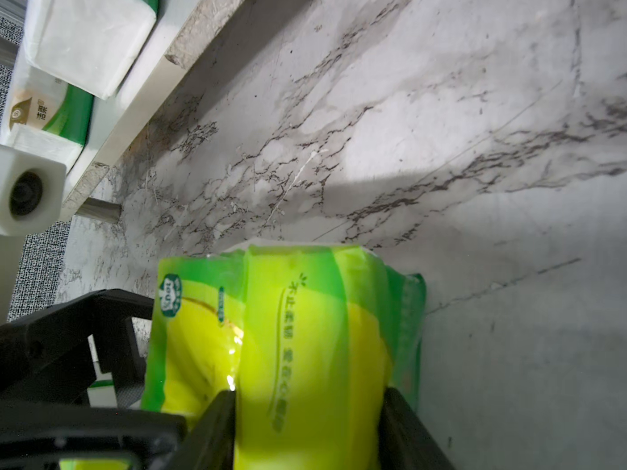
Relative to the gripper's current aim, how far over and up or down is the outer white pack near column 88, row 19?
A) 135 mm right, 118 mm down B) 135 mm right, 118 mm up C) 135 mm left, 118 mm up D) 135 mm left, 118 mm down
C)
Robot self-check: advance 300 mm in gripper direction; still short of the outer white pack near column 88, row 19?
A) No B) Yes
A)
